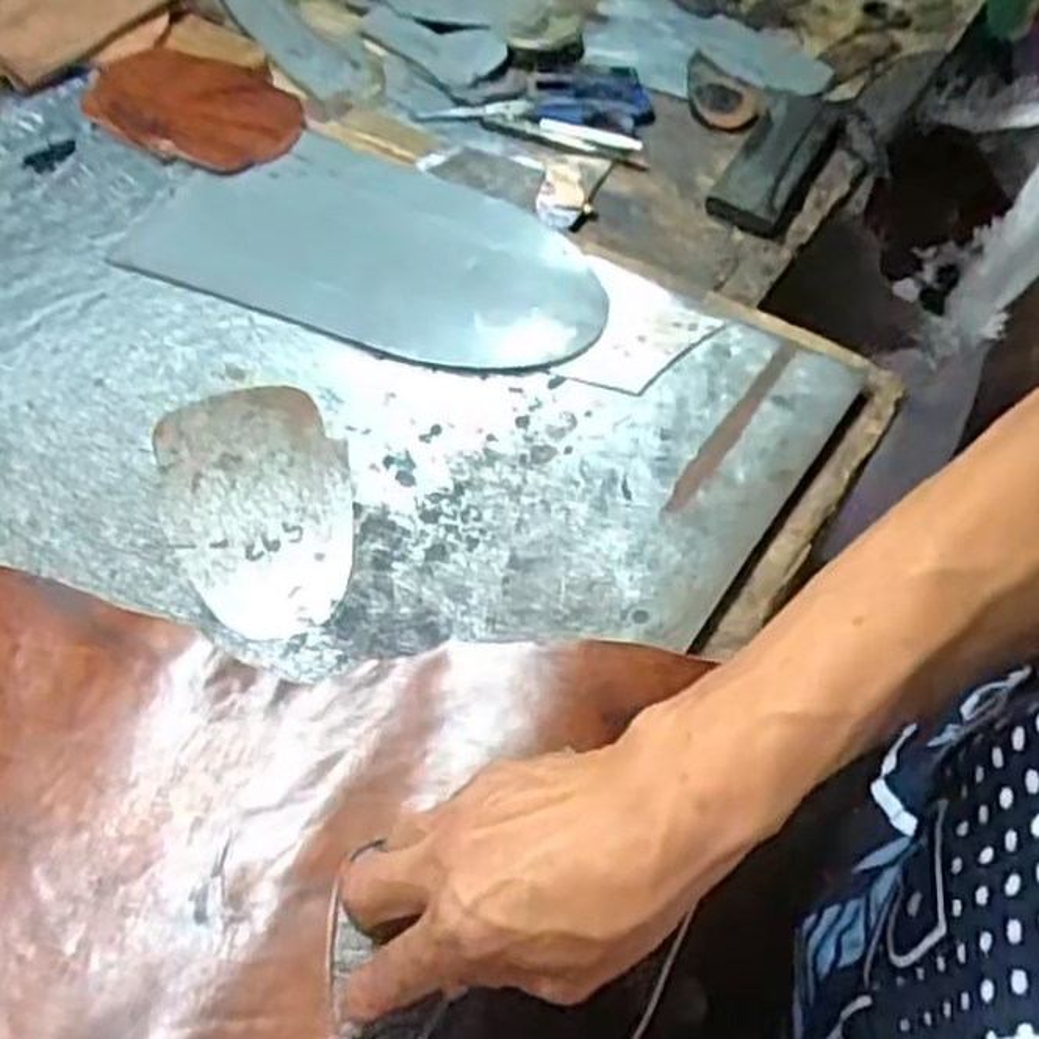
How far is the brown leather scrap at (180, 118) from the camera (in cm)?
71.7
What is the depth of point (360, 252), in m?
0.636
